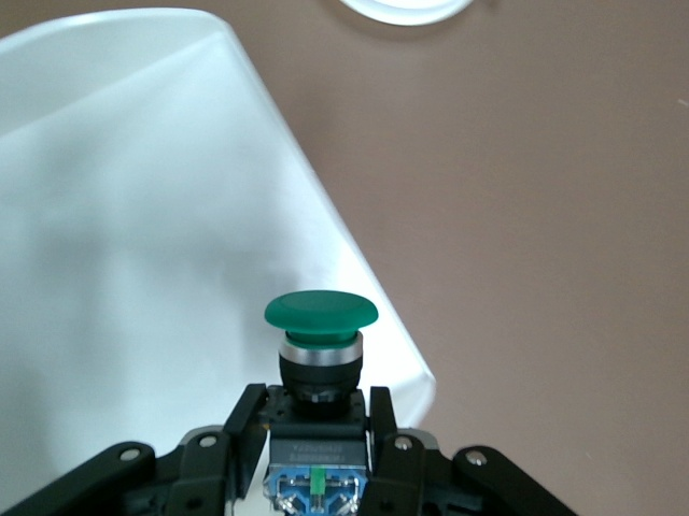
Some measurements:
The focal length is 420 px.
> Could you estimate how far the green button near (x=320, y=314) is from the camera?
5.4 in
